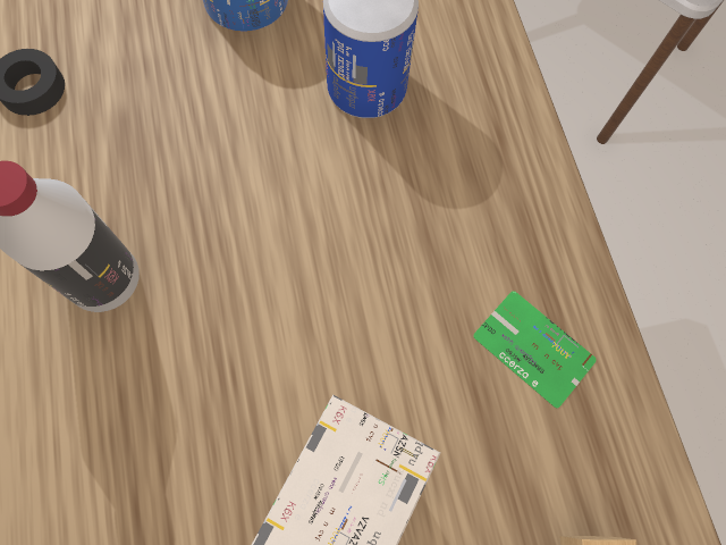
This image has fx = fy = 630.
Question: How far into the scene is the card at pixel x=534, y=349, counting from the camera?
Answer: 19.9 inches

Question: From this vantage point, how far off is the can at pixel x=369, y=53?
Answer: 19.3 inches

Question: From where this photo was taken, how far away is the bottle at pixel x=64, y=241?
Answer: 15.8 inches

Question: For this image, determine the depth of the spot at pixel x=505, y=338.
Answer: 20.0 inches

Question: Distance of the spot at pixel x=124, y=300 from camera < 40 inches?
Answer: yes

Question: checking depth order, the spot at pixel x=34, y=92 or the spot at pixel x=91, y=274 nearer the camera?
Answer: the spot at pixel x=91, y=274

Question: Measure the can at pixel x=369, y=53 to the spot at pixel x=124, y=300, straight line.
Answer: 10.9 inches

